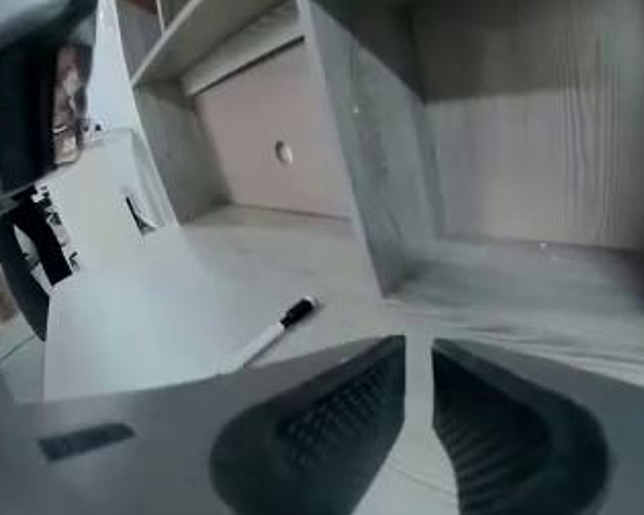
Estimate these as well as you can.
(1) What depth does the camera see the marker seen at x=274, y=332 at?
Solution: 296 millimeters
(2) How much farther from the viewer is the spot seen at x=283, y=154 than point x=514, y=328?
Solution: 331 millimeters
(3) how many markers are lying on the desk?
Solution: one
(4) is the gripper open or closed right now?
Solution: slightly open
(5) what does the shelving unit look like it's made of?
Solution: wood or wood-look board
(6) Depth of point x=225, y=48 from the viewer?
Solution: 475 millimeters
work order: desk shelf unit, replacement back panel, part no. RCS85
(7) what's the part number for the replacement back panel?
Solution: RCS85
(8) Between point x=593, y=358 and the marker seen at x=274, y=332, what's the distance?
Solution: 256 millimeters
